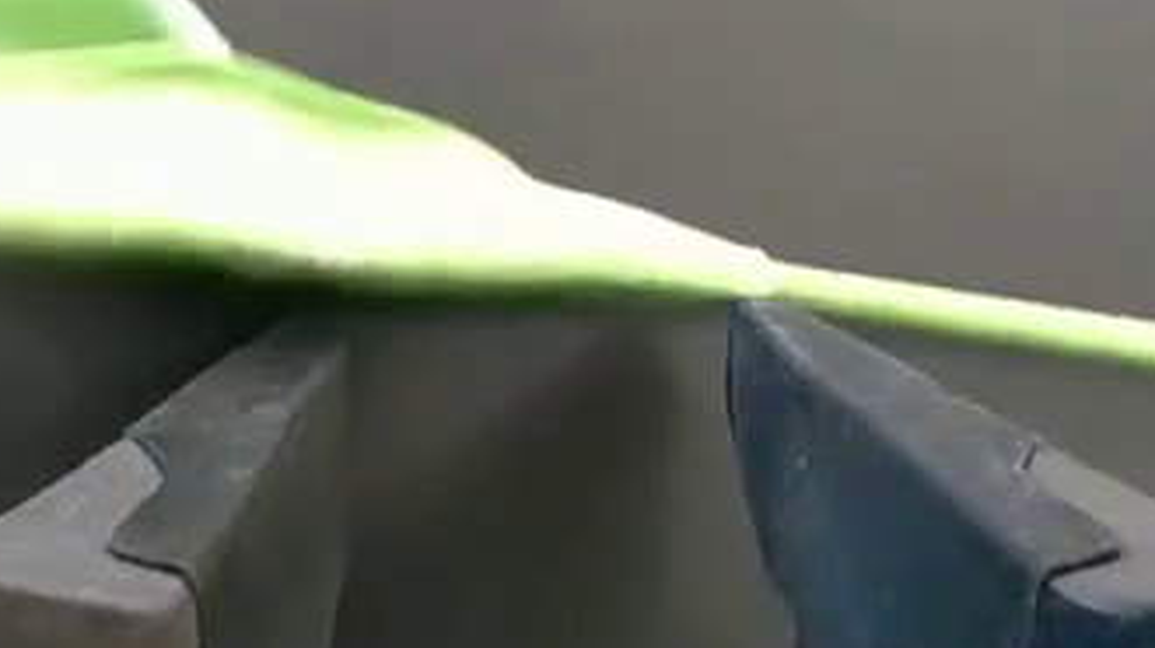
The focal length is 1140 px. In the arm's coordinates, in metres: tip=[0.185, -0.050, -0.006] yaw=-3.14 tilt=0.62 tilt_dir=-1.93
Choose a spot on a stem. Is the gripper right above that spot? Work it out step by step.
Stem: at (1149, 345)
Going straight down, the gripper lands at: (522, 362)
Error right in the picture: about 0.081 m
Error up in the picture: about 0.003 m
Picture right, in the arm's axes = (cos(yaw), sin(yaw)) = (cos(-3.14), sin(-3.14)) = (-1.000, -0.002)
Picture up, in the arm's axes = (-sin(yaw), cos(yaw)) = (0.002, -1.000)
Move = error right * picture right + error up * picture up = 0.081 * (-1.000, -0.002) + 0.003 * (0.002, -1.000) = (-0.081, -0.003) m
New position = tip + move = (0.185, -0.050) + (-0.081, -0.003) = (0.104, -0.053) m
Distance to move = sqrt((-0.081)^2 + (-0.003)^2) = 0.081 m
Lined up (within 0.02 m)? 0.081 >= 0.02, so no
